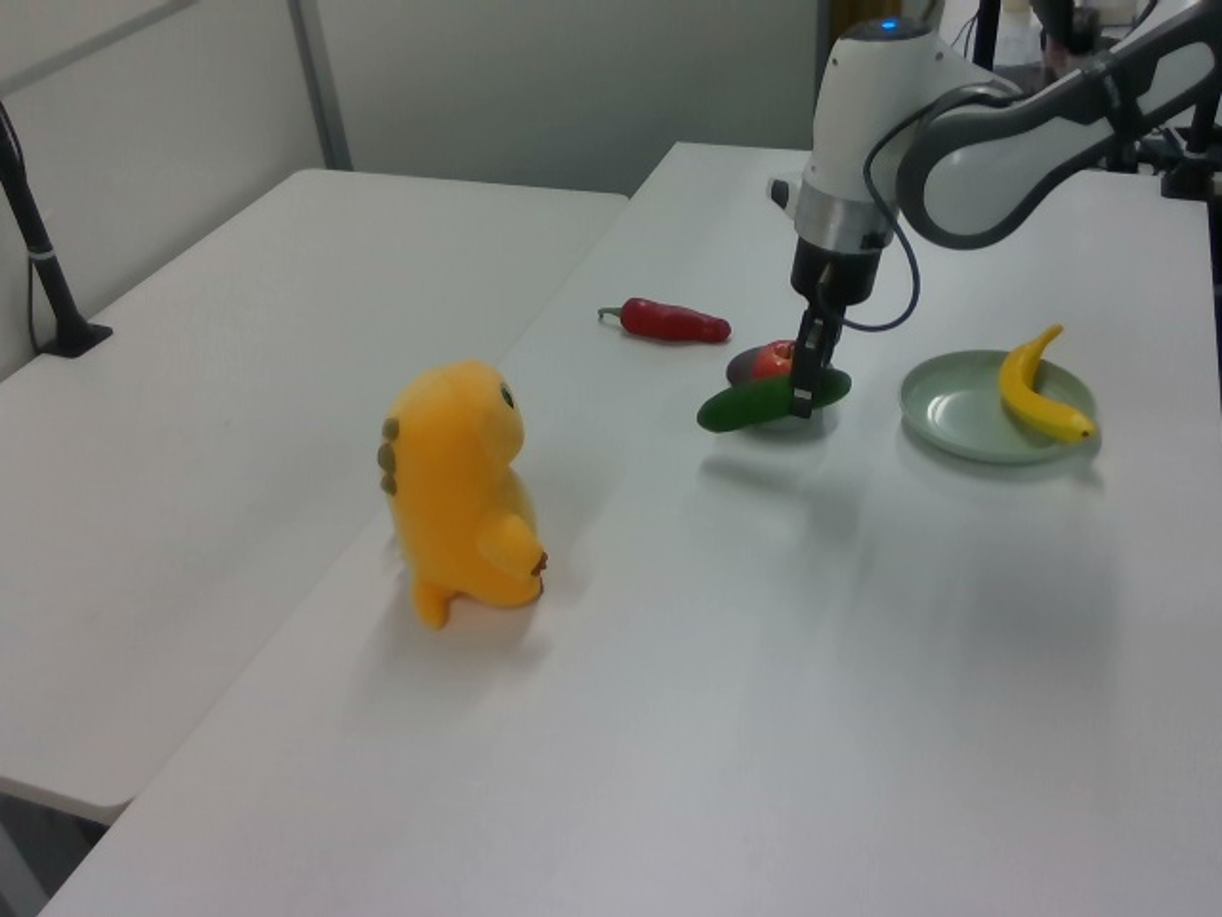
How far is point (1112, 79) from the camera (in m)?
0.803
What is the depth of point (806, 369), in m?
1.047
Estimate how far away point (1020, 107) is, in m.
0.837
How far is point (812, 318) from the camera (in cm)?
104.2
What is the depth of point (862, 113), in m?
0.923
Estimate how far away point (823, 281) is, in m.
1.020
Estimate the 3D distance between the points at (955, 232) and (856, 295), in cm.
16.5
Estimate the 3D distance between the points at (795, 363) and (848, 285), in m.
0.083
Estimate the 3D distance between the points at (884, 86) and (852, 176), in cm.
7.7
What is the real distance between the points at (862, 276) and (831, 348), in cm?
7.8
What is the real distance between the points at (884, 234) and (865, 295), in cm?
6.3
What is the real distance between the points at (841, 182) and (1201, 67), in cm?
27.4
